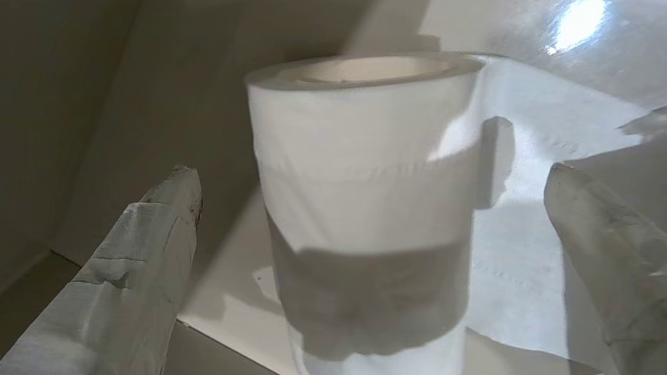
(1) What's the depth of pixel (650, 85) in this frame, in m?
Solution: 0.142 m or so.
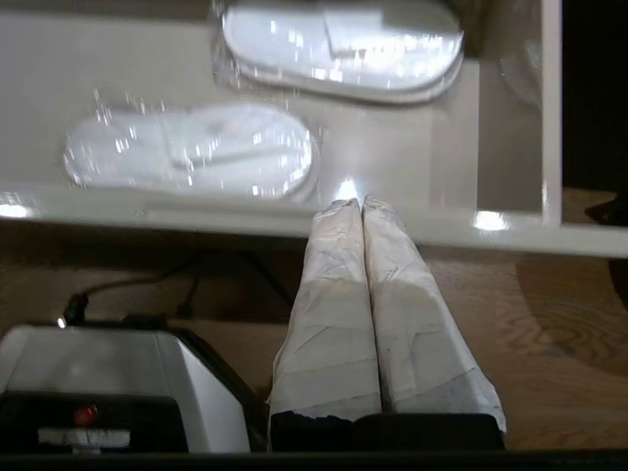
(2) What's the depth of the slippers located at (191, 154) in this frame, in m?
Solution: 0.442 m or so.
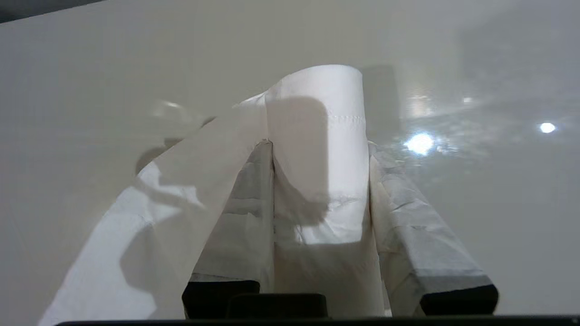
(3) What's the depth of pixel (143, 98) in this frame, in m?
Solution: 0.169 m or so.
